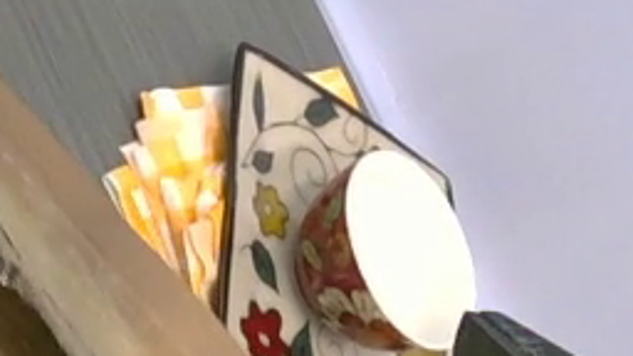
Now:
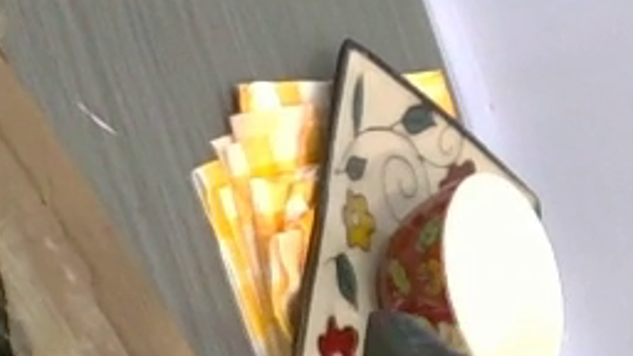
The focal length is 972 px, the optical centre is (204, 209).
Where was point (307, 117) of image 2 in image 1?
[211, 118]
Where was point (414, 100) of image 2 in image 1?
[314, 94]
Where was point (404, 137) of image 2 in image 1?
[308, 130]
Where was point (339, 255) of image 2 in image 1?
[254, 243]
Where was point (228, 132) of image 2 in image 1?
[135, 138]
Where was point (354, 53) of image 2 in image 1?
[250, 54]
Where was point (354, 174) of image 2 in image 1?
[262, 167]
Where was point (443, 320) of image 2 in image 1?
[356, 289]
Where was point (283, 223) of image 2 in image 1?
[195, 216]
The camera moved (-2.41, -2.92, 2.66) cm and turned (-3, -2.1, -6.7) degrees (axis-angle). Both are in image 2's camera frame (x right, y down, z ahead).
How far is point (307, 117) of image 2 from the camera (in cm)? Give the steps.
Match in image 1: (211, 118)
Lens distortion: small
Corrected for the turn = (211, 118) rotated by (3, 2.1, 6.7) degrees = (260, 70)
Disparity in x = 260 - 307 = -47 px
Pixels from centre = 260 - 204 = 56 px
Depth = (focal length * move right - pixels from centre * move ahead) / disparity = (972 * (-2.41) - 56 * 2.66) / (-47) = (-2342.52 - 148.96) / (-47) = -2491.48 / (-47) = 53.0 cm
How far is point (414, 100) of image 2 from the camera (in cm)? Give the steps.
Match in image 1: (314, 94)
Lens distortion: small
Corrected for the turn = (314, 94) rotated by (3, 2.1, 6.7) degrees = (367, 57)
Disparity in x = 367 - 414 = -47 px
Pixels from centre = 367 - 204 = 163 px
Depth = (focal length * move right - pixels from centre * move ahead) / disparity = (972 * (-2.41) - 163 * 2.66) / (-47) = (-2342.52 - 433.58) / (-47) = -2776.1 / (-47) = 59.1 cm
